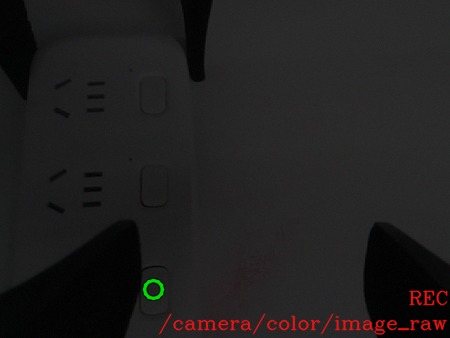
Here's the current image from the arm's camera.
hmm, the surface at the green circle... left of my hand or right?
Left

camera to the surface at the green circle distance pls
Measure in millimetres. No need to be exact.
174 millimetres

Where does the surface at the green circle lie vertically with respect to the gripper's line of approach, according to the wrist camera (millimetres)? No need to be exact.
Down 38 millimetres

